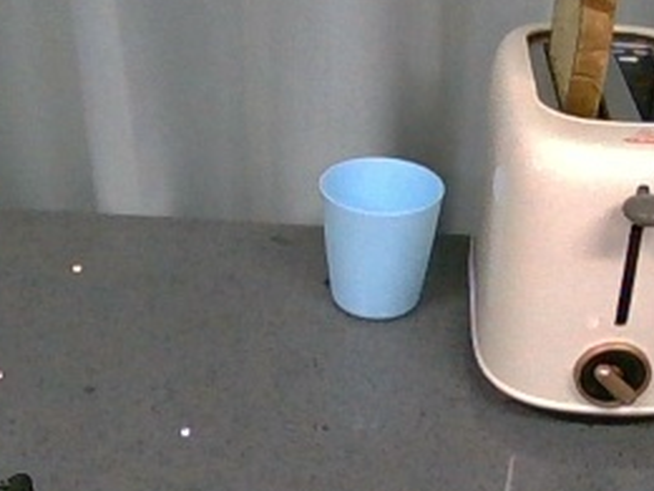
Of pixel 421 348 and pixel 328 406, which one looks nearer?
pixel 328 406

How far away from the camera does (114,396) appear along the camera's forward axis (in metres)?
0.557

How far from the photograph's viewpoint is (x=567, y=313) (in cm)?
49.9

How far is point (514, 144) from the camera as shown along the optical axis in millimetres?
495

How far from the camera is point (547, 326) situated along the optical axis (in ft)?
1.659

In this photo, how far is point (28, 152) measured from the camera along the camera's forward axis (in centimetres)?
74.3

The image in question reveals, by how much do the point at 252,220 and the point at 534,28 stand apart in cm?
25.8

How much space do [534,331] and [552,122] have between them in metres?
0.107

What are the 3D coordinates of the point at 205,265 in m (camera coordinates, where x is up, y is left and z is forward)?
(-0.014, 0.083, 0.692)

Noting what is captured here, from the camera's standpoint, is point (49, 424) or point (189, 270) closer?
point (49, 424)

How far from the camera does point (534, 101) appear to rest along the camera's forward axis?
20.00 inches

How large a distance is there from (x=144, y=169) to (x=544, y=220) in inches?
13.51

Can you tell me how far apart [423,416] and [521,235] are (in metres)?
0.119

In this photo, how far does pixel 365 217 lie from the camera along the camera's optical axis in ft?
1.926

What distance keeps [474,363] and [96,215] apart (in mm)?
318

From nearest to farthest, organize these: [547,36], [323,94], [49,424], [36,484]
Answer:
[36,484], [49,424], [547,36], [323,94]

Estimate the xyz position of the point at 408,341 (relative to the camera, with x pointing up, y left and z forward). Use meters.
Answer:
(-0.059, -0.050, 0.612)

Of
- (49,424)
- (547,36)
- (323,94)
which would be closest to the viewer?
(49,424)

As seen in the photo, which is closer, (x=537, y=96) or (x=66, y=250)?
(x=537, y=96)

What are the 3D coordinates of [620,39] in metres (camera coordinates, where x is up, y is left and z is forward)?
(0.123, -0.176, 0.602)

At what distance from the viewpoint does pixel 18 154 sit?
29.31 inches

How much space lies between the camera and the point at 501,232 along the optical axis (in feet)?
1.681

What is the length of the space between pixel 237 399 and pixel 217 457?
0.049 m
